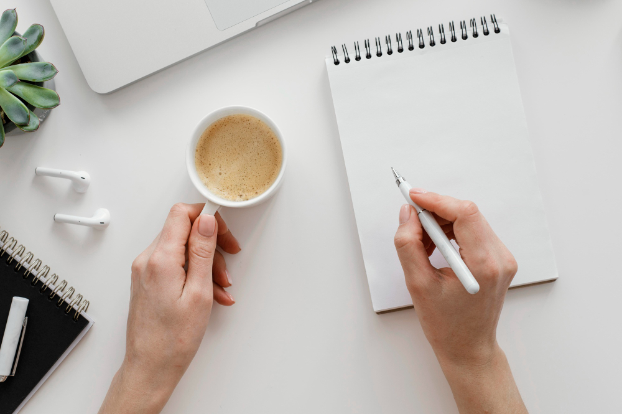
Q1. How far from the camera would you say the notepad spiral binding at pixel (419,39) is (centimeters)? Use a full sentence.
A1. The camera's distance to the notepad spiral binding at pixel (419,39) comes out to 39.8 cm.

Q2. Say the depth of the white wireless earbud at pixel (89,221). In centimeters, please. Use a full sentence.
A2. The white wireless earbud at pixel (89,221) is at a depth of 40.2 cm.

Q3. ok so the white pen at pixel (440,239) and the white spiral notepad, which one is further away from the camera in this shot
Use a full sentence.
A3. Looking at the white pen at pixel (440,239) and the white spiral notepad, the one further back is the white spiral notepad.

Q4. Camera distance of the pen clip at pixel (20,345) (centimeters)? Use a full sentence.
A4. The distance between the lens and the pen clip at pixel (20,345) is 40.2 cm.

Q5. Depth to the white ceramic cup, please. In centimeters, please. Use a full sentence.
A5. The white ceramic cup has a depth from the camera of 36.9 cm.

